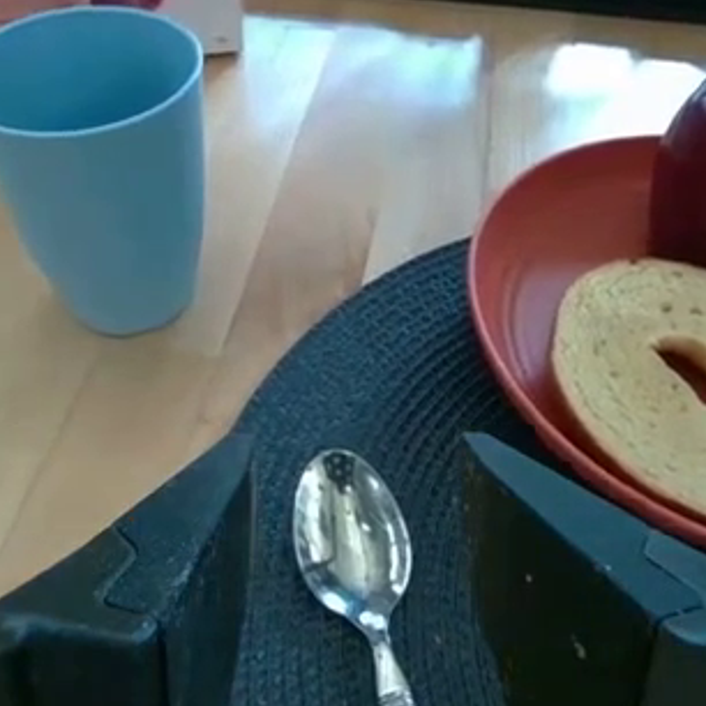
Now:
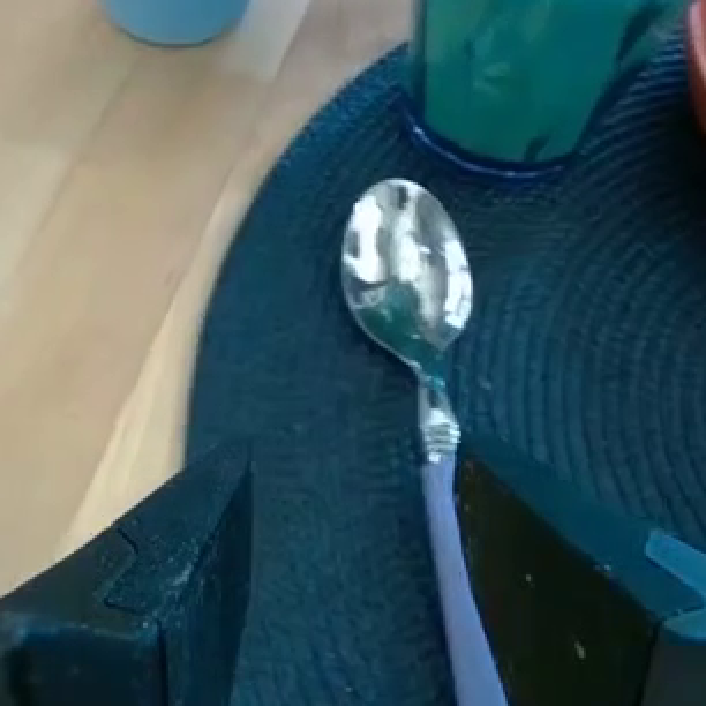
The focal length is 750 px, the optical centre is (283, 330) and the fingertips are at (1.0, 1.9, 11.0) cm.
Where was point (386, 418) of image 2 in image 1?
[346, 685]
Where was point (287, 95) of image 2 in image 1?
[232, 371]
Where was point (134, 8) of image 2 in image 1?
[92, 301]
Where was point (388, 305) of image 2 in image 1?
[338, 579]
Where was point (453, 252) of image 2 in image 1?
[391, 520]
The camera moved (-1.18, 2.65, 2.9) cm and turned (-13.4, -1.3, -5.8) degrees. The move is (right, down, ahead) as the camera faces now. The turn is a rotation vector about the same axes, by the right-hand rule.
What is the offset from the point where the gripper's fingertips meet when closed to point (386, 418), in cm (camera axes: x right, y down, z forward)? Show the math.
Match in image 1: (346, 685)
Lens distortion: small
With the camera's turn undone = (346, 685) rotated by (13.4, 1.3, 5.8) degrees = (333, 494)
Disparity in y = 494 - 418 = 76 px
Pixels from centre = 494 - 330 = 164 px
Depth = (focal length · move down - pixels from centre · move ahead) / disparity = (750 · 2.65 - 164 · 2.9) / 76 = (1987.5 - 475.6) / 76 = 1511.9 / 76 = 19.9 cm
Right of the camera = (x - centre x) · depth / focal length = (386 - 283) · 19.9 / 750 = 2.7 cm
Down from the camera = (y - centre y) · depth / focal length = (418 - 330) · 19.9 / 750 = 2.3 cm
From the fingertips = (right, down, depth) - fingertips = (2.7, 2.3, 19.9) - (1.0, 1.9, 11.0) = (1.7, 0.4, 8.9) cm
Between the fingers? no
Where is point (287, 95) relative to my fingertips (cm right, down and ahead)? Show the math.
Match in image 1: (232, 371)
Lens distortion: small
With the camera's turn undone = (232, 371) rotated by (13.4, 1.3, 5.8) degrees = (254, 190)
Disparity in y = 190 - 95 = 95 px
Pixels from centre = 190 - 330 = -140 px
Depth = (focal length · move down - pixels from centre · move ahead) / disparity = (750 · 2.65 - (-140) · 2.9) / 95 = (1987.5 - (-406)) / 95 = 2393.5 / 95 = 25.2 cm
Right of the camera = (x - centre x) · depth / focal length = (287 - 283) · 25.2 / 750 = 0.1 cm
Down from the camera = (y - centre y) · depth / focal length = (95 - 330) · 25.2 / 750 = -7.9 cm
From the fingertips = (right, down, depth) - fingertips = (0.1, -7.9, 25.2) - (1.0, 1.9, 11.0) = (-0.9, -9.8, 14.2) cm
Between the fingers? no
